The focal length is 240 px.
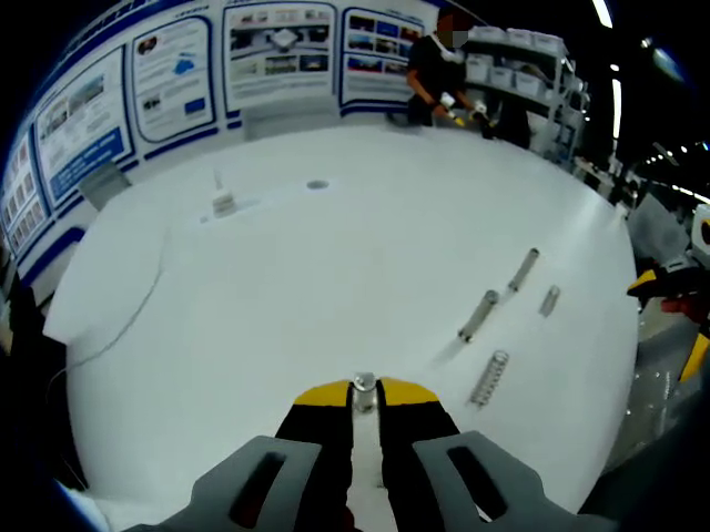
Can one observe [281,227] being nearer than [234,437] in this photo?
No

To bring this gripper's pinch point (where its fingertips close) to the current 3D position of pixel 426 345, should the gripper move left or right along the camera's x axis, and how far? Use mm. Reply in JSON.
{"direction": "right", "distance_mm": 55}

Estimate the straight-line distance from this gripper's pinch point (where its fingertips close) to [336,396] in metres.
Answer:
0.032

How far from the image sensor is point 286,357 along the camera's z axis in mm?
177

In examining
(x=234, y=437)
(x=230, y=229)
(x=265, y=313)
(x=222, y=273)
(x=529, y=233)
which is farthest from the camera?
(x=529, y=233)

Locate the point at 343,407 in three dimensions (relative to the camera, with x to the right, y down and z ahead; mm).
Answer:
(-6, 52, 79)

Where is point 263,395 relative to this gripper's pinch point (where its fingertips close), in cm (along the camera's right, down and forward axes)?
(-7.6, 3.6, 3.6)

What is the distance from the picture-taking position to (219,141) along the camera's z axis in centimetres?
146.4

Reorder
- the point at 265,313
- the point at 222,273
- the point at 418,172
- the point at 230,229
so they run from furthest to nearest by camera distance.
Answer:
the point at 418,172
the point at 230,229
the point at 222,273
the point at 265,313

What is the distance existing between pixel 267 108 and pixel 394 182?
0.688 metres

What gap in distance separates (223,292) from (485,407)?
0.889 feet

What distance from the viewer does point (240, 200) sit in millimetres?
369

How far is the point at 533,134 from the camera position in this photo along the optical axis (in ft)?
4.855

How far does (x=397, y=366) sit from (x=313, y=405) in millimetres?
110

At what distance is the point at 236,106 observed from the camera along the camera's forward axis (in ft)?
4.421

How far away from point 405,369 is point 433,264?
0.439 ft

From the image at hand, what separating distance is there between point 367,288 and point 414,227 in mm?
132

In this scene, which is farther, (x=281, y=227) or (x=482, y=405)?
(x=281, y=227)

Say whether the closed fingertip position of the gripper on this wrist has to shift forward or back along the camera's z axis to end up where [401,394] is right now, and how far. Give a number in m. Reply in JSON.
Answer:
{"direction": "back", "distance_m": 0.027}

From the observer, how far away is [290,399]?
15.2 centimetres

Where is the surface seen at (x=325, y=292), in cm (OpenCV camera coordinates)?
(-3.2, 2.1, 22.9)

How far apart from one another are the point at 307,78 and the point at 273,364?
217.1cm

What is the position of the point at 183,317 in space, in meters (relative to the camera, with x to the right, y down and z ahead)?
(-0.182, 0.049, 0.193)

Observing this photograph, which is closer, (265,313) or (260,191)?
(265,313)

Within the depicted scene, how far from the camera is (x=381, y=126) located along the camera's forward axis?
0.948 m

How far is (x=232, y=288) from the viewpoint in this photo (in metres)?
0.226

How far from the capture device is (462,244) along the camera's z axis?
29.5 centimetres
